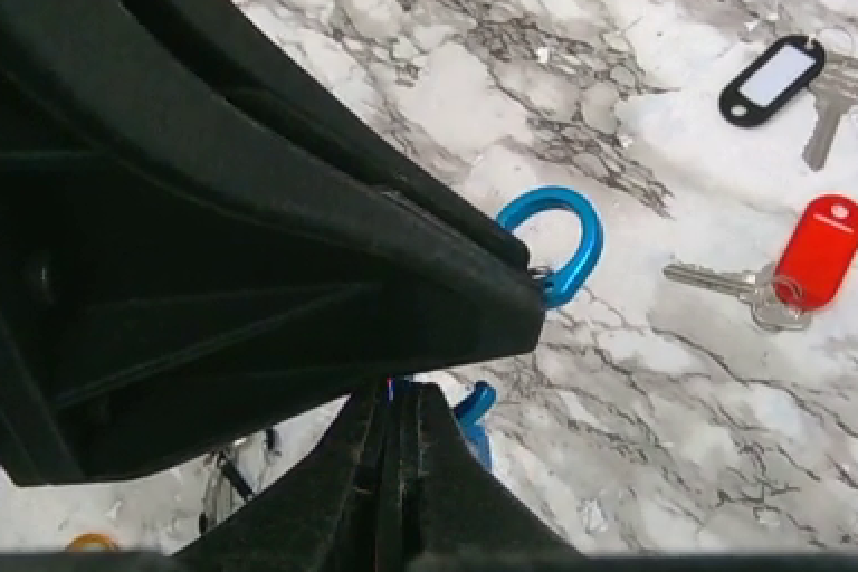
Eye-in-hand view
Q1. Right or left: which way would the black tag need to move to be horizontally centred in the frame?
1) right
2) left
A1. 2

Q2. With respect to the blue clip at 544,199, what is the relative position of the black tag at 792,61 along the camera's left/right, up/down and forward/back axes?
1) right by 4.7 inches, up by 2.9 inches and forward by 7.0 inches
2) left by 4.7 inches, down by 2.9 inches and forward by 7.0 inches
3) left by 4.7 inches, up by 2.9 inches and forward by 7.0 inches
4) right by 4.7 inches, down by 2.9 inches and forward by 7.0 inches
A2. 1

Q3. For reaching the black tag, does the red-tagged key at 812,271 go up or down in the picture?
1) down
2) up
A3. 2

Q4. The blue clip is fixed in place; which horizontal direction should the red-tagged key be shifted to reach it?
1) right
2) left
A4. 2

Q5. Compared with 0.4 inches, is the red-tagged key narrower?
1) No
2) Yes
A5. 1

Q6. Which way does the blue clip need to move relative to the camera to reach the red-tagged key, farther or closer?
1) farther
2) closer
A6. 1

